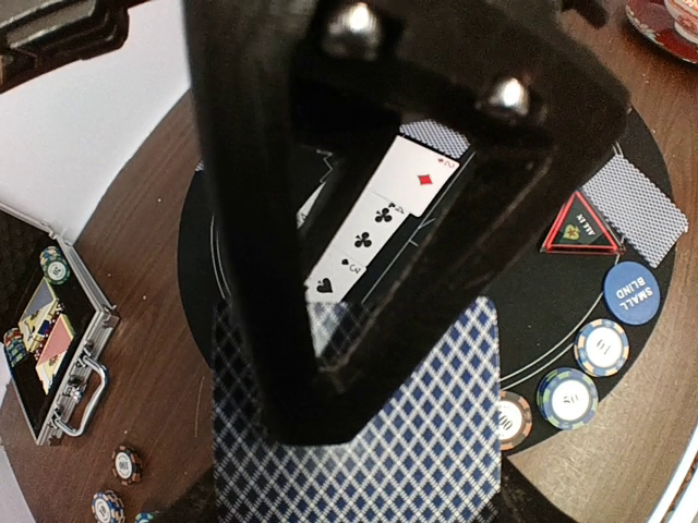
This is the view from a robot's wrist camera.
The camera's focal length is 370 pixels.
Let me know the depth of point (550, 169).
46 millimeters

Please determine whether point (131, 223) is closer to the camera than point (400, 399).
Nope

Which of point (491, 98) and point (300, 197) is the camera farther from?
Point (300, 197)

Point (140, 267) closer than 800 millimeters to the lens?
Yep

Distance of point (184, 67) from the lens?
464 millimeters

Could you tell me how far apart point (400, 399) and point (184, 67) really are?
591 millimeters

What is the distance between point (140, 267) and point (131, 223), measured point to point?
74 millimeters

